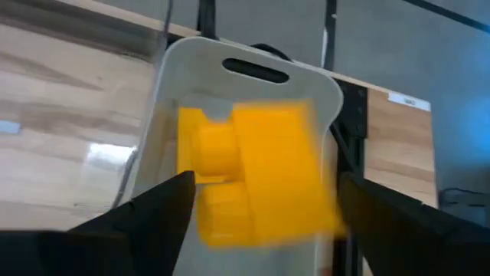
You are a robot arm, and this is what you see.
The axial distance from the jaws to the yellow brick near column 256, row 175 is 0.013 meters.
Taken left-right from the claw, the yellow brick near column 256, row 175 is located 0.005 meters to the left.
